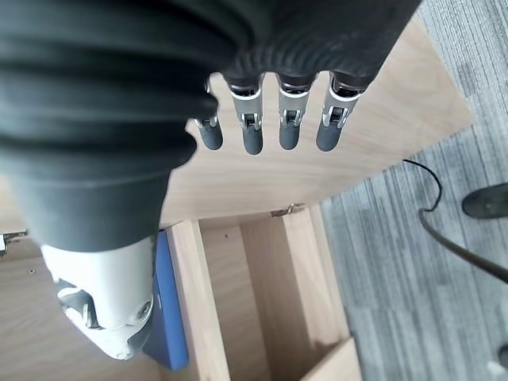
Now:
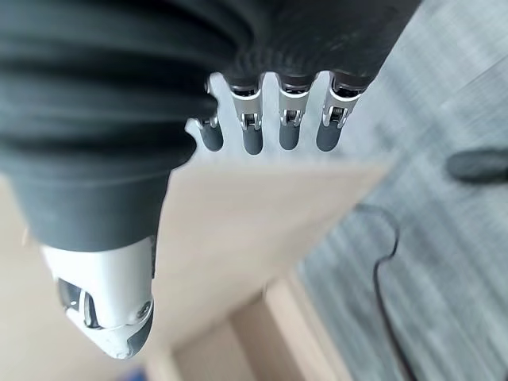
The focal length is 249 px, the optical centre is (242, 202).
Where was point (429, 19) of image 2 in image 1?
out of view
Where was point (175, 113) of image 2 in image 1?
on the gripper
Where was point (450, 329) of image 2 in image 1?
[461, 288]
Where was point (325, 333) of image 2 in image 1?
[331, 266]
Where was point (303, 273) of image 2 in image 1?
[329, 208]
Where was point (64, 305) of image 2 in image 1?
on the gripper
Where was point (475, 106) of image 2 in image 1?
out of view
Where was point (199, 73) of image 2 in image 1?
on the gripper
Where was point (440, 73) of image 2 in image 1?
out of view
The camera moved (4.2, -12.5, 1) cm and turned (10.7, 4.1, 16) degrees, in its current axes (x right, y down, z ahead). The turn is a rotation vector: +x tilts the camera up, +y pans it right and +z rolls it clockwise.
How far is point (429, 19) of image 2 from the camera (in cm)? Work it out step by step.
Match in image 1: out of view, so can't triangulate
Depth ≈ 51.7 cm
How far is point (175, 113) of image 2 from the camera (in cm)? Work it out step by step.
Match in image 1: it moves with the camera, so can't triangulate
Depth ≈ 5.3 cm
